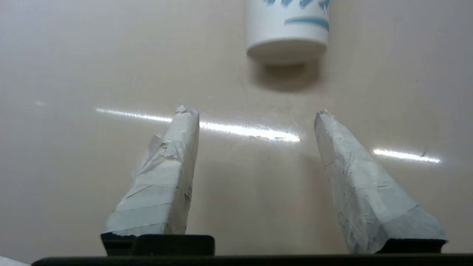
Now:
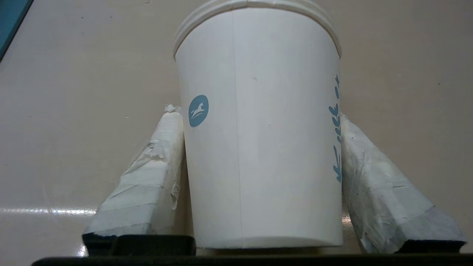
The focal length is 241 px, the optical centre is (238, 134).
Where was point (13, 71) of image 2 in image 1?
out of view
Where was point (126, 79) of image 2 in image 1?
out of view
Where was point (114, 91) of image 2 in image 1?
out of view
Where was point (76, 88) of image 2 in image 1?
out of view
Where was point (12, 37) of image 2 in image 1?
out of view
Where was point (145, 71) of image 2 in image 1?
out of view
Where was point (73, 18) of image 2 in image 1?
out of view
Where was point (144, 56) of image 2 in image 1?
out of view
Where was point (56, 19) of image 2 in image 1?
out of view
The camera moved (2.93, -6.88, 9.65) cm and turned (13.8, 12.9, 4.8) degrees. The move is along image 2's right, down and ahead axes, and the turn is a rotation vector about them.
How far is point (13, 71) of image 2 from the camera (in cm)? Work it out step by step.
Match in image 1: out of view, so can't triangulate
Estimated depth ~ 15.5 cm
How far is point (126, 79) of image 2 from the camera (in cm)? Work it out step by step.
Match in image 1: out of view, so can't triangulate
Estimated depth ~ 15.2 cm
